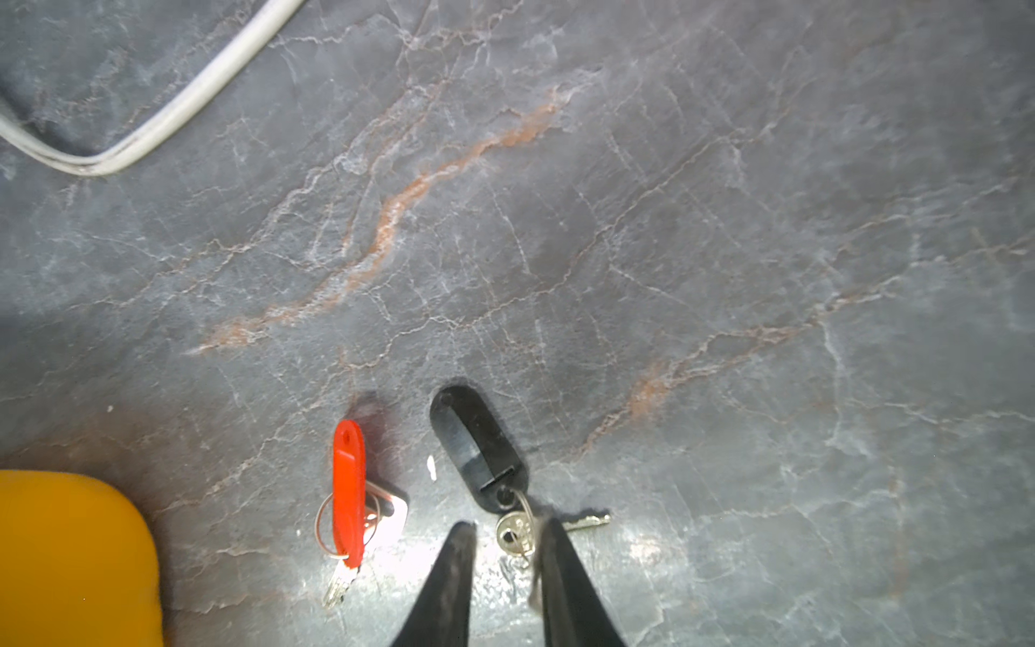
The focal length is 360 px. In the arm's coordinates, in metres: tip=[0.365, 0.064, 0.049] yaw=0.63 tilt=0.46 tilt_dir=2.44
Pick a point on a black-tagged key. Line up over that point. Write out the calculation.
Black-tagged key: pixel (476, 448)
Going straight down, the gripper lands at: (521, 469)
Error right in the picture: about -0.017 m
Error up in the picture: about 0.007 m
Picture right, in the arm's axes = (cos(yaw), sin(yaw)) = (cos(0.63), sin(0.63)) = (0.808, 0.589)
Picture up, in the arm's axes = (-sin(yaw), cos(yaw)) = (-0.589, 0.808)
Move = error right * picture right + error up * picture up = -0.017 * (0.808, 0.589) + 0.007 * (-0.589, 0.808) = (-0.018, -0.004) m
New position = tip + move = (0.365, 0.064) + (-0.018, -0.004) = (0.347, 0.060) m
Length of the move = sqrt((-0.018)^2 + (-0.004)^2) = 0.018 m
Lined up already (within 0.02 m)? 0.018 < 0.02, so yes
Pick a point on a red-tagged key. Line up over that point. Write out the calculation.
Red-tagged key: pixel (348, 487)
Going straight down, the gripper lands at: (521, 469)
Error right in the picture: about -0.062 m
Error up in the picture: about -0.005 m
Picture right, in the arm's axes = (cos(yaw), sin(yaw)) = (cos(0.63), sin(0.63)) = (0.808, 0.589)
Picture up, in the arm's axes = (-sin(yaw), cos(yaw)) = (-0.589, 0.808)
Move = error right * picture right + error up * picture up = -0.062 * (0.808, 0.589) + (-0.005) * (-0.589, 0.808) = (-0.047, -0.041) m
New position = tip + move = (0.365, 0.064) + (-0.047, -0.041) = (0.318, 0.023) m
Length of the move = sqrt((-0.047)^2 + (-0.041)^2) = 0.062 m
Lined up already (within 0.02 m)? 0.062 >= 0.02, so no
